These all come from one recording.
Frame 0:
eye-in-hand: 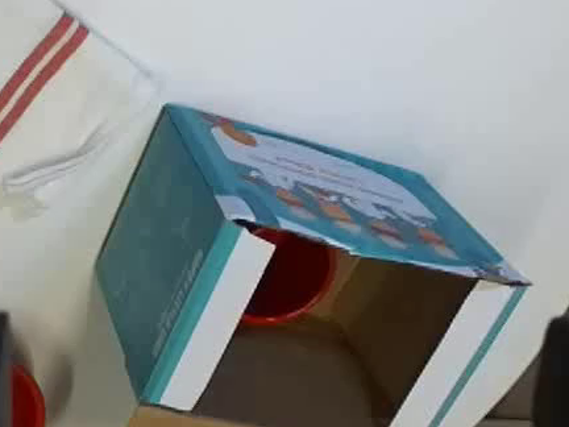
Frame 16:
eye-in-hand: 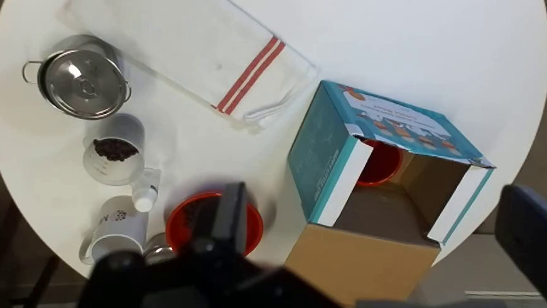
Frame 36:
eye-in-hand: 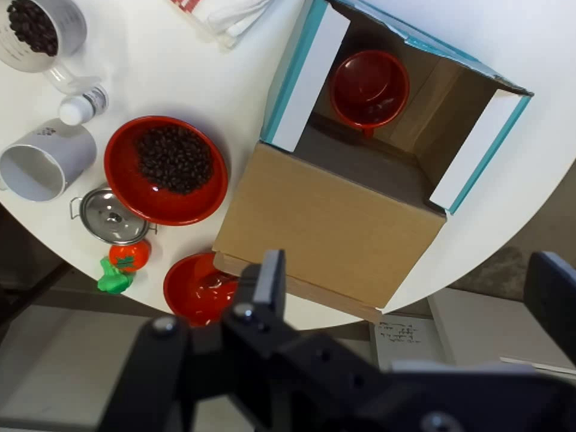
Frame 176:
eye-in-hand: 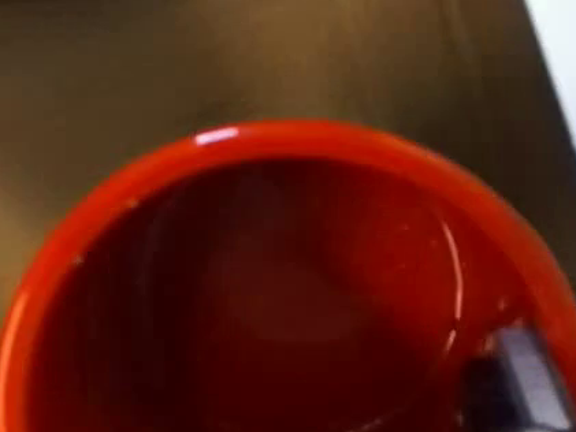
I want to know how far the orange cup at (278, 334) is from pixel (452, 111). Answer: It's about 4.8 inches.
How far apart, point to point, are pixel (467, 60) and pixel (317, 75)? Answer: Estimated: 1.9 inches.
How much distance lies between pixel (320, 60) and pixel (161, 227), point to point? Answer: approx 4.5 inches
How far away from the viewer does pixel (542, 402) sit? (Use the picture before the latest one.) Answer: About 3.3 inches from the camera.
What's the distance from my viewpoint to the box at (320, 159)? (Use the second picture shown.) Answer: 26.2 inches, roughly.
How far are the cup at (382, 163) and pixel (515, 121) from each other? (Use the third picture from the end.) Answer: I get 10.3 inches.
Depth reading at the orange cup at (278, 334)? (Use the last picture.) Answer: It's roughly 9.2 inches from the lens.
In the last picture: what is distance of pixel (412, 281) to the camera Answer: Looks like 8.8 inches.
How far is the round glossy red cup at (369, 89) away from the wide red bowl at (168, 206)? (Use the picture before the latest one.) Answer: Estimated: 13.1 inches.
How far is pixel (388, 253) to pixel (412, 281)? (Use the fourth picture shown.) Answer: ~0.3 inches
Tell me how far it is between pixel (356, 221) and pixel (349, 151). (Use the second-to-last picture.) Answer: My estimate is 3.6 inches.
